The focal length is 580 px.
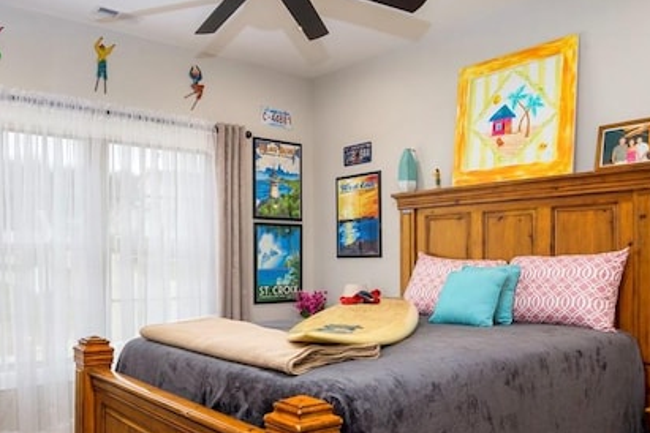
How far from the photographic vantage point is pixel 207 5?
140 inches

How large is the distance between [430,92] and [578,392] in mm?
2402

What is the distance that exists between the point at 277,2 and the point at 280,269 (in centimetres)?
209

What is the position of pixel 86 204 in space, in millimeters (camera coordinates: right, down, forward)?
(-1550, -75, 3714)

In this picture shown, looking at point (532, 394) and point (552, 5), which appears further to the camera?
point (552, 5)

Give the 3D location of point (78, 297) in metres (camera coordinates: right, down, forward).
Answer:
(-1.58, 0.52, 3.63)

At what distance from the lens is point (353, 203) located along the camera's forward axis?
184 inches

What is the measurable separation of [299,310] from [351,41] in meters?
2.06

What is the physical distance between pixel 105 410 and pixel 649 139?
115 inches

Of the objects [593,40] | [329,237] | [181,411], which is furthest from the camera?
[329,237]

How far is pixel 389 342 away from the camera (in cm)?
221

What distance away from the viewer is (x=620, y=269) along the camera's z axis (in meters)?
2.92

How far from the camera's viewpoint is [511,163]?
3565mm

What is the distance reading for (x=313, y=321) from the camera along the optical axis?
2.51 meters

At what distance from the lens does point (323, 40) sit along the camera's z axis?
4241 mm

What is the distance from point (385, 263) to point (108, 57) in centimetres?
244

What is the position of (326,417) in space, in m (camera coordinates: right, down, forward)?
(0.00, 0.51, 1.45)

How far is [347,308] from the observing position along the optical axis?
9.02 ft

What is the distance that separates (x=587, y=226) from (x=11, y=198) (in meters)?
3.28

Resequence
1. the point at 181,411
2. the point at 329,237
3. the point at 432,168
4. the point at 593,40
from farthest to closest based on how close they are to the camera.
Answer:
the point at 329,237 > the point at 432,168 > the point at 593,40 > the point at 181,411

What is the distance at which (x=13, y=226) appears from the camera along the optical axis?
3.40 metres

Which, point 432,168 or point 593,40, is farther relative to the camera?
point 432,168

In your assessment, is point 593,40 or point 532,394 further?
point 593,40
